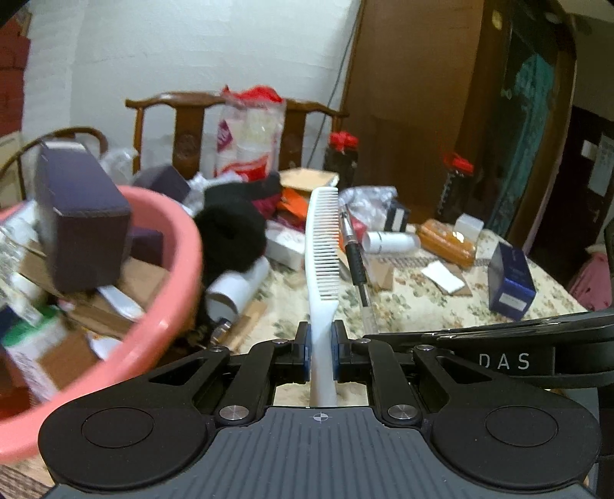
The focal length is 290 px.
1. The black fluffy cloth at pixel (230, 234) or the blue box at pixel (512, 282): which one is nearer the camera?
the black fluffy cloth
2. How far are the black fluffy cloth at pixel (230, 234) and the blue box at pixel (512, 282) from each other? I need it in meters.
0.39 metres
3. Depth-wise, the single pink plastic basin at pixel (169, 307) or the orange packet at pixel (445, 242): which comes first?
the single pink plastic basin
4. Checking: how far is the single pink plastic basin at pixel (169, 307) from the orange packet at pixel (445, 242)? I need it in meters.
0.47 metres
